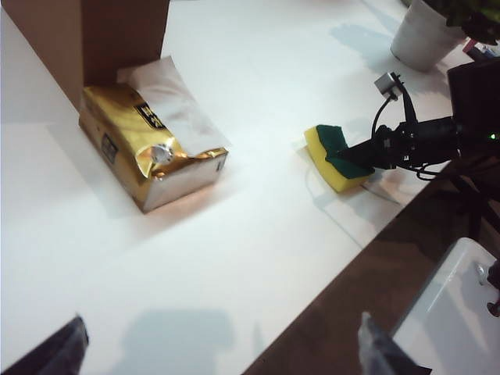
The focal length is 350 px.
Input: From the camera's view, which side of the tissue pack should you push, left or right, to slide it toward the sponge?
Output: left
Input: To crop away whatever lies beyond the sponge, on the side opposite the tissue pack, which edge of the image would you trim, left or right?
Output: right
